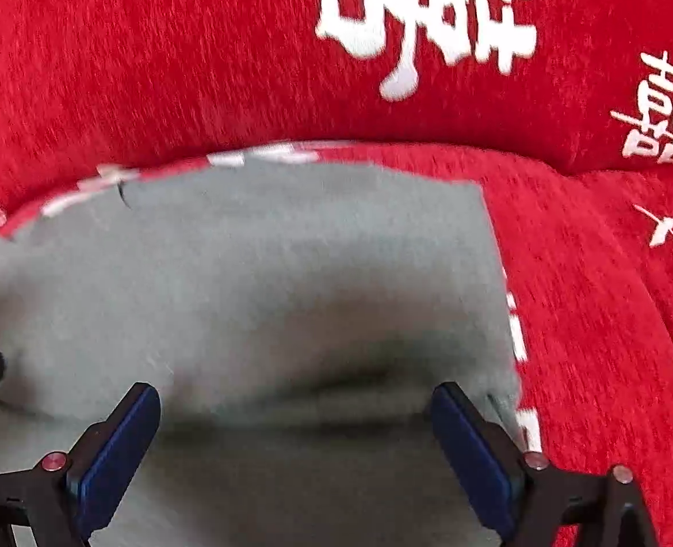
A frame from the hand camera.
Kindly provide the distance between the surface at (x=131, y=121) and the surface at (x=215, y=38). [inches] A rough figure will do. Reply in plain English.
I get 5 inches.

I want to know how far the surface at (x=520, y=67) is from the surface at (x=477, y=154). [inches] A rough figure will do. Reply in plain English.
Best guess: 4 inches.

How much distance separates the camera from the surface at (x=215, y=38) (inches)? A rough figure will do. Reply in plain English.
I'd say 9 inches.

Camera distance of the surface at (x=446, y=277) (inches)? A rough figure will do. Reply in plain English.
Estimated at 7 inches.

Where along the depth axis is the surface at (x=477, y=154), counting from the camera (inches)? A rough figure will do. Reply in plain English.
That's 12 inches.

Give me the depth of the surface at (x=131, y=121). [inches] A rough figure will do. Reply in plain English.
11 inches or so.

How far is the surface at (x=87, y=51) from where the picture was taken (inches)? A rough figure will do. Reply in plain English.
The camera is 8 inches from the surface at (x=87, y=51).

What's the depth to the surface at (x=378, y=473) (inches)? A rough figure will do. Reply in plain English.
Depth: 5 inches.

